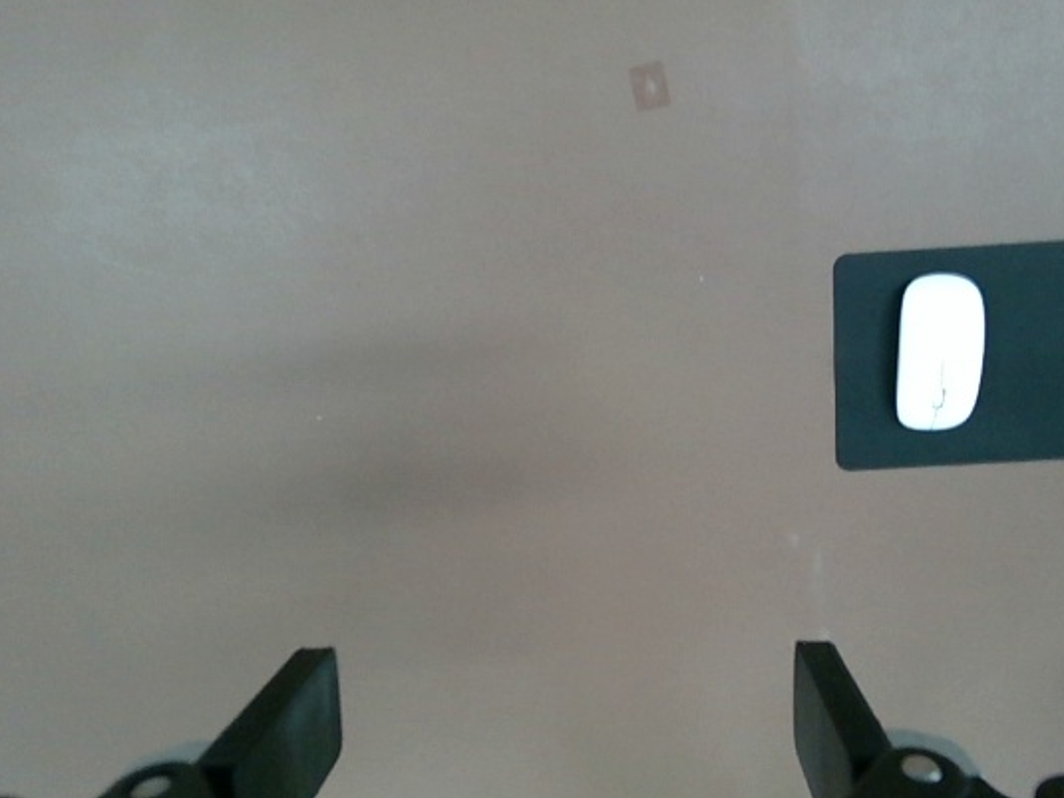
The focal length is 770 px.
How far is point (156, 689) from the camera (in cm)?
65.2
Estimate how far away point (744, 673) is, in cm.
62.4
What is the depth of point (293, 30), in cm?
52.7
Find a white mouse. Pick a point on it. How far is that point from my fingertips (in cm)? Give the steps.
Where the fingertips would meet: pixel (570, 658), depth ≈ 16.4 cm
White mouse: pixel (941, 307), depth ≈ 53.5 cm
Ahead = object depth - fingertip depth = 53.5 - 16.4 = 37.1 cm
Right of the fingertips ≈ 23.5 cm
Down from the fingertips ≈ -10.4 cm
Straight-line distance = √(ahead² + right² + down²) = √(37.1² + 23.5² + (-10.4)²) = 45.1 cm
